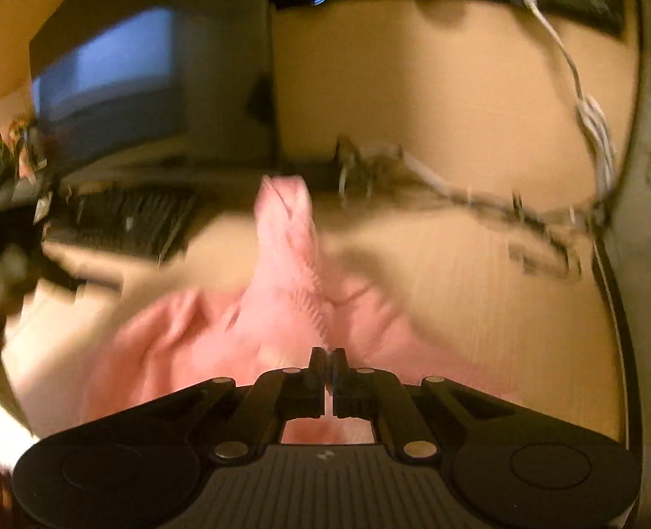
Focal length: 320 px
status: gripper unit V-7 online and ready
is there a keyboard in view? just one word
yes
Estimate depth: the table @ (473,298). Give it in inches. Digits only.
12.1
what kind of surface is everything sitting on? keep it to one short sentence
it's all on a light wood desk.
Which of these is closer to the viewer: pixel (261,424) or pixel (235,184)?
pixel (261,424)
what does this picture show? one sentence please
a black gripper is in front of a pink cloth that's peaked up in the middle on a light wooden desk, with a monitor, a keyboard and some cables behind it.
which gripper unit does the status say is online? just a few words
unit V-7
